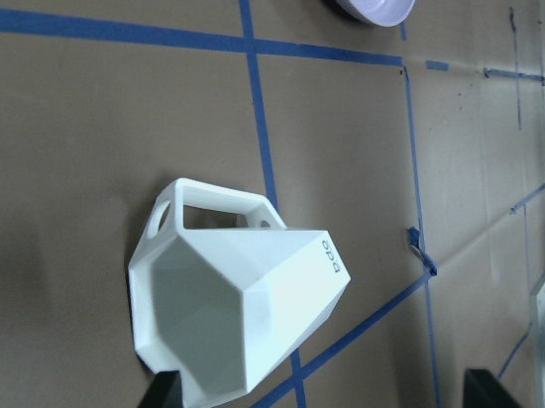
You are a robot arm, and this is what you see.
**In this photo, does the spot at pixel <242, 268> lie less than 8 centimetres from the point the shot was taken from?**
no

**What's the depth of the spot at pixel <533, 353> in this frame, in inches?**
~35.4 inches

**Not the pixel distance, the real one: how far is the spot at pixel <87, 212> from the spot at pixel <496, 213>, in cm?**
~68.3 centimetres

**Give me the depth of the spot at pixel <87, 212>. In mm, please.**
~218 millimetres

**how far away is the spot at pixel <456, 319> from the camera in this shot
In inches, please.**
~22.9 inches

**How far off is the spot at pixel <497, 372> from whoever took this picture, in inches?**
~28.4 inches

